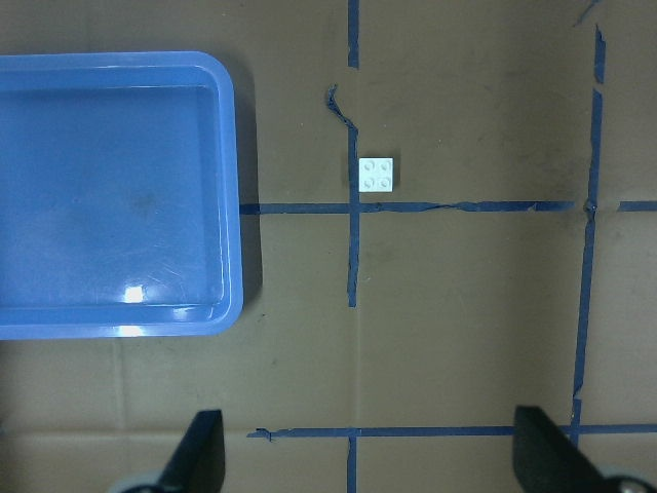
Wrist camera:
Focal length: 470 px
Please tell me the depth of the tray near (114, 196) as seen from the camera. Roughly is fine.
Answer:
About 47 centimetres
Tell me the distance from the camera to the surface at (33, 445). Roughly is fine.
Answer:
About 51 centimetres
From where this photo was taken, how far away is the surface at (44, 239)? Roughly is fine.
Answer:
About 48 centimetres
Along the viewing direction, how far away is the surface at (187, 448)? Roughly is fine.
Answer:
About 12 centimetres
Estimate depth: the surface at (347, 167). Roughly is fine.
Answer:
About 47 centimetres
Depth estimate for the surface at (158, 378), please. Roughly is fine.
Answer:
About 50 centimetres
